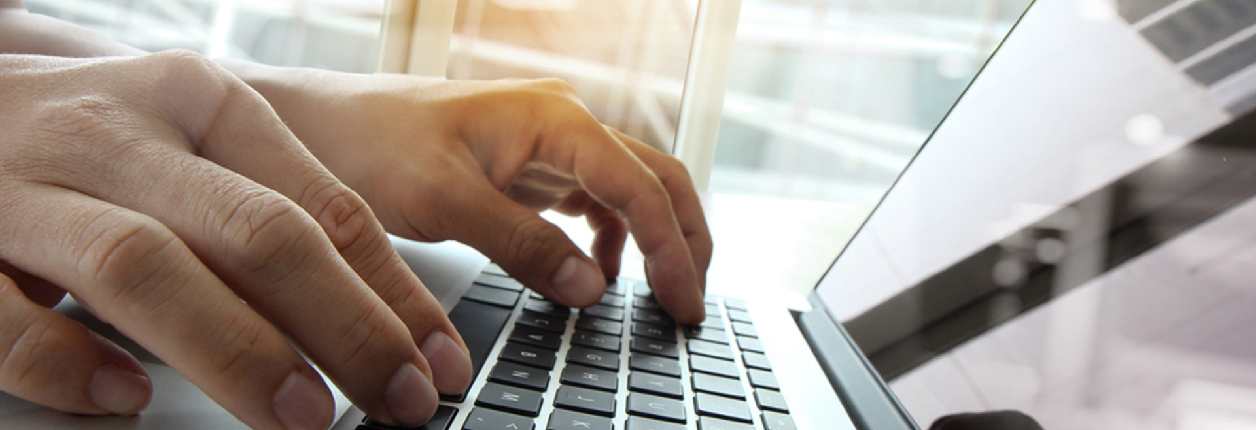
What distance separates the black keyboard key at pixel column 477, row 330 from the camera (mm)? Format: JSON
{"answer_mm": 232}
